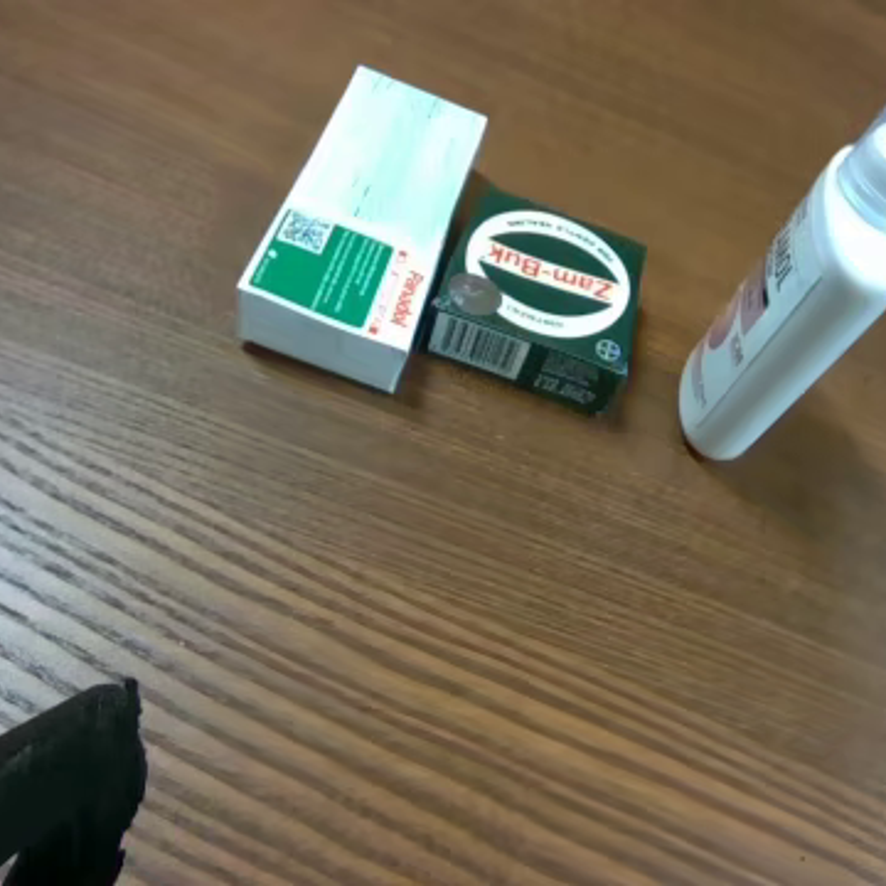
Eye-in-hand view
How far would I have to move to get from the white spray bottle at (850, 249) to the green Zam-Buk box at (537, 296) in a straight line in cm?
9.7
What's the actual width across the green Zam-Buk box at (537, 296) in cm?
6.3
How wide is the white-and-green box at (340, 271) from the gripper's point of view in cm?
4.9
i need the depth for the white spray bottle
[cm]
20.0
